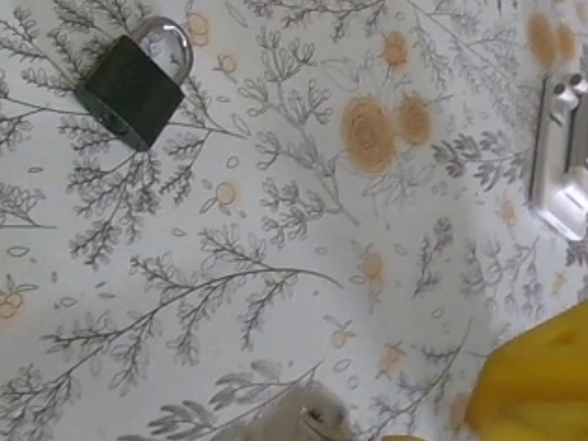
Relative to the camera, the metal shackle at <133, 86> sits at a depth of 26.1 cm.
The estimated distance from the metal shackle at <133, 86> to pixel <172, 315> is 8.5 cm.
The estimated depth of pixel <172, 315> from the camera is 27.9 cm.
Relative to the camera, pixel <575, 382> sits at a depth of 11.0 cm.
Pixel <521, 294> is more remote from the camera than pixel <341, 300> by 11.4 cm.
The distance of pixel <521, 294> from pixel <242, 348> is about 22.8 cm.
